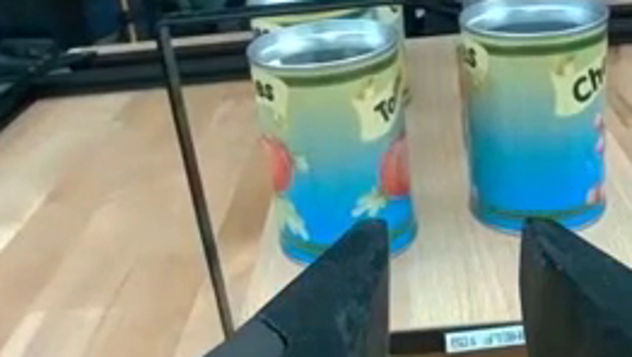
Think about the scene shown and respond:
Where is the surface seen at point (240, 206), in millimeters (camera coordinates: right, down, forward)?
(-49, 17, 527)

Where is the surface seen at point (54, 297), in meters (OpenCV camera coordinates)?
(-0.146, 0.066, 0.458)

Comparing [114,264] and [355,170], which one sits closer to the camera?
[355,170]

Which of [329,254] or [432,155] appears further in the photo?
[432,155]

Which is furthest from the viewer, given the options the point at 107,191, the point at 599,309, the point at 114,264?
the point at 107,191

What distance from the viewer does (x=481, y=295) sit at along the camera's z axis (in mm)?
327

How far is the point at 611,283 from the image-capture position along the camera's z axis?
8.2cm

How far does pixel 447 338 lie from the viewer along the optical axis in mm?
315

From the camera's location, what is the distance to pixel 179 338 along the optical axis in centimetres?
40.5

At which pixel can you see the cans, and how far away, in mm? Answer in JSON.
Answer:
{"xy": [336, 129], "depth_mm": 329}

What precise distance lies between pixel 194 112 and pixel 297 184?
0.37 meters

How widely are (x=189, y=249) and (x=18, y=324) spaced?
10.1 cm

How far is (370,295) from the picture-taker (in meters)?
0.08

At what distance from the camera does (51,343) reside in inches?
16.43

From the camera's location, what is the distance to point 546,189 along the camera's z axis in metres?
0.35

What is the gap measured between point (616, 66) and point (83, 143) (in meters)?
0.47

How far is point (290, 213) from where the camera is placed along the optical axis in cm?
35.9

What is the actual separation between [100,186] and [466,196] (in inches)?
11.68
